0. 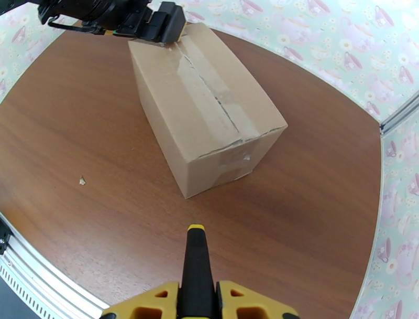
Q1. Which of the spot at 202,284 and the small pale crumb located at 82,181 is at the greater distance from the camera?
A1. The small pale crumb located at 82,181.

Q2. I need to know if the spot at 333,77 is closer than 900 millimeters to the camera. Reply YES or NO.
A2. YES.

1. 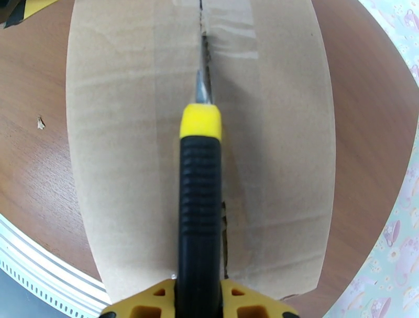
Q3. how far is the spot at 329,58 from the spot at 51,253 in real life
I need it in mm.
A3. 513 millimeters.

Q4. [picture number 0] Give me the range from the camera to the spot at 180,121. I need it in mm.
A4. 240 millimeters.

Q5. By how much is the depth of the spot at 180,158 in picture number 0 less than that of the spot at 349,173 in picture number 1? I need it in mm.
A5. 47 millimeters.

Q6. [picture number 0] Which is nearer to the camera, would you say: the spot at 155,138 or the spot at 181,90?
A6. The spot at 181,90.

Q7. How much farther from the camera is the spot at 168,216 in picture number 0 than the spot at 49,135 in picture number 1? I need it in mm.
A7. 136 millimeters.

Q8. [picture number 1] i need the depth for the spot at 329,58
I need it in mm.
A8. 251 millimeters.

